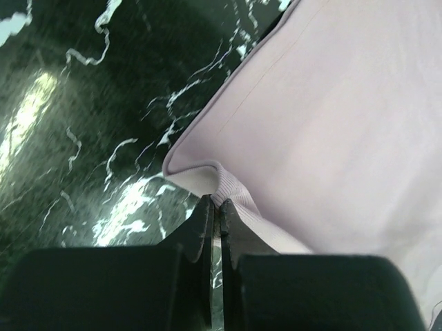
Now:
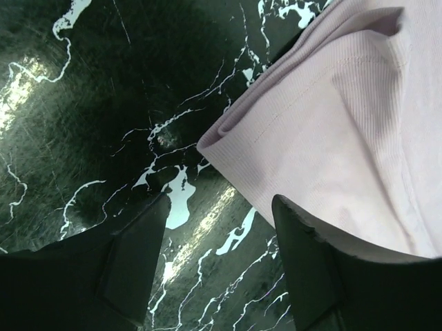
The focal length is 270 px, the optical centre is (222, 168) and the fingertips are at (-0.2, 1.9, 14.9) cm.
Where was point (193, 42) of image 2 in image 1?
[197, 27]
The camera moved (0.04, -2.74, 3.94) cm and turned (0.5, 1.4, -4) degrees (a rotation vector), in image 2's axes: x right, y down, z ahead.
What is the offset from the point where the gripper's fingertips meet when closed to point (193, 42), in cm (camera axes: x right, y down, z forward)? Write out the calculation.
Match in image 1: (197, 27)
Lens distortion: small
With the camera's turn undone = (197, 27) rotated by (-0.5, -1.4, 4) degrees = (200, 28)
Disparity in y = 28 - 42 = -14 px
Pixels from centre = 28 - 168 = -140 px
Depth = (focal length × move down - pixels from centre × move ahead) / disparity = (270 × (-2.74) - (-140) × 3.94) / (-14) = (-739.8 - (-551.6)) / (-14) = -188.2 / (-14) = 13.4 cm
Right of the camera = (x - centre x) × depth / focal length = (193 - 222) × 13.4 / 270 = -1.4 cm
Down from the camera = (y - centre y) × depth / focal length = (42 - 168) × 13.4 / 270 = -6.3 cm
Offset = (right, down, depth) - fingertips = (-1.4, -6.3, 13.4) - (-0.2, 1.9, 14.9) = (-1.2, -8.2, -1.5) cm
Between the fingers? no
